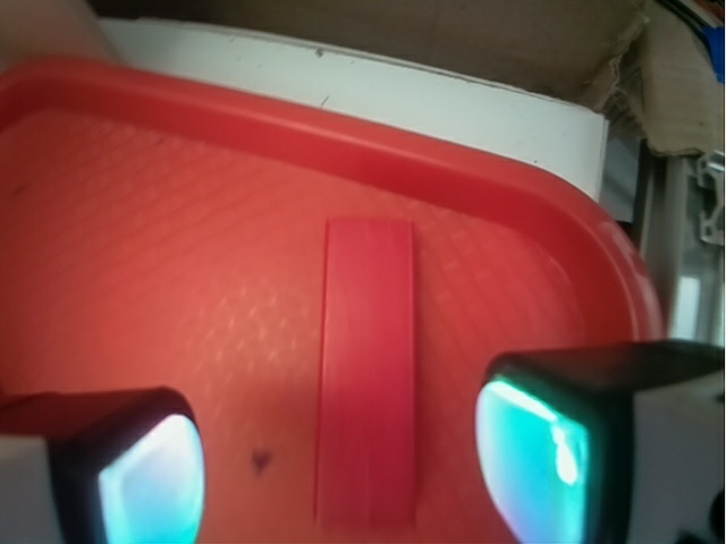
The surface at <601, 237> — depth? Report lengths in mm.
121 millimeters

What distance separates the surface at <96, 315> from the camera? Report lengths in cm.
13.5 centimeters

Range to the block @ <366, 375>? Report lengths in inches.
4.5 inches

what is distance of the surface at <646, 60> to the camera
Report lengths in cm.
13.6 centimeters

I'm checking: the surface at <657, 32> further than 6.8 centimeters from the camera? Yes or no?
Yes

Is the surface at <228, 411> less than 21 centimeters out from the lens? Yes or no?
Yes

